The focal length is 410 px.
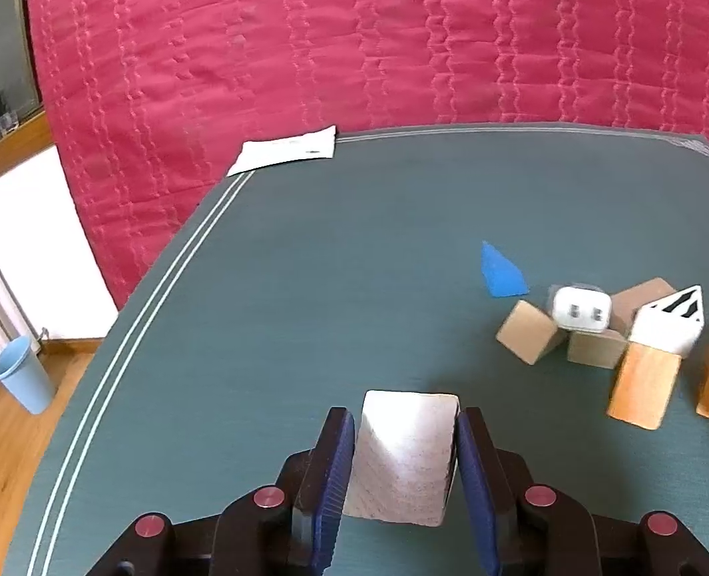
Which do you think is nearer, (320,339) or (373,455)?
(373,455)

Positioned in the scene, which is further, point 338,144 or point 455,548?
point 338,144

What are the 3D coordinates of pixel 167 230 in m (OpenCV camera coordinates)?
(-0.359, -0.111, 0.722)

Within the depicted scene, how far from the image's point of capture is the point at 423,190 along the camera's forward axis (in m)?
0.400

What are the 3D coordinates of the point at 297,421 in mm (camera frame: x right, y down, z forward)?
(-31, 69, 206)

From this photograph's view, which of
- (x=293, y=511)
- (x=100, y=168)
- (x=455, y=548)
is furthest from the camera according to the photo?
(x=100, y=168)

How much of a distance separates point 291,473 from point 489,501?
44 mm

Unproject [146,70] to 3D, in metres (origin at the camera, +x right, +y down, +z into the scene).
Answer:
(-0.361, -0.364, 0.557)

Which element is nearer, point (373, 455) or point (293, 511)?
point (293, 511)

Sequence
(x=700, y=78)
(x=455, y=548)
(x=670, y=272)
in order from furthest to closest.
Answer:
(x=700, y=78), (x=670, y=272), (x=455, y=548)

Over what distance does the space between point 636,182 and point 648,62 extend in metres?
0.312

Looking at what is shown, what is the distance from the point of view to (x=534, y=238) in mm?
305

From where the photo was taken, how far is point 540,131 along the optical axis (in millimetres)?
516

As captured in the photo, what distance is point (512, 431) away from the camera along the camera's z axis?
178 millimetres

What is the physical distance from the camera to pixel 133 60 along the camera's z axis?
547mm

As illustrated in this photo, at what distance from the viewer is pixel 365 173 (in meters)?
0.456

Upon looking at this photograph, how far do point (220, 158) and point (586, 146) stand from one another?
1.824ft

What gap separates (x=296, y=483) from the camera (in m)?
0.081

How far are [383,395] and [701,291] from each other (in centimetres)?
26.6

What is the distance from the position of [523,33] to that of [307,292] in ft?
1.664

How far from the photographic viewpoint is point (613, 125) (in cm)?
53.5

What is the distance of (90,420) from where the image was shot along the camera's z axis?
0.228 meters

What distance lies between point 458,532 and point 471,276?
0.179 meters
